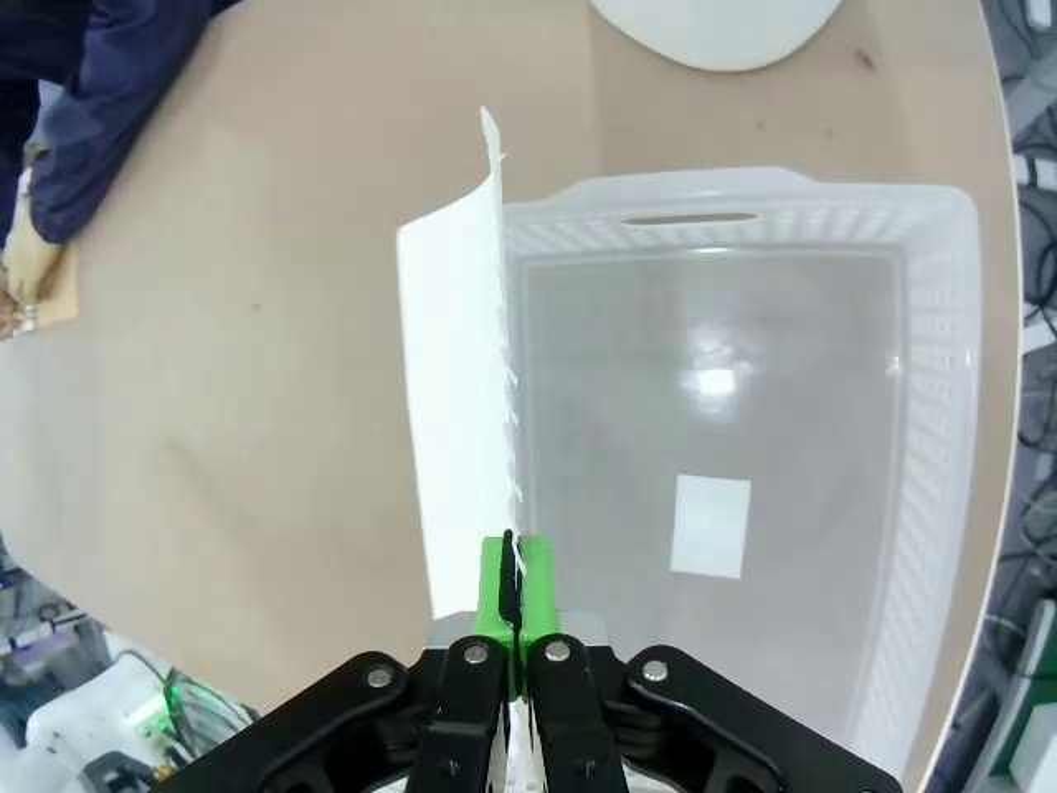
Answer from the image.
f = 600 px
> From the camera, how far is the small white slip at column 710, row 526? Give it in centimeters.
28.1 centimeters.
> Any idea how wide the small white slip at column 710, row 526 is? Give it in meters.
0.035 meters.
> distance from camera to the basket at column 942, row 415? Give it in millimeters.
190 millimeters.
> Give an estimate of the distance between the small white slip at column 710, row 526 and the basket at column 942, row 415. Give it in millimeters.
125 millimeters.
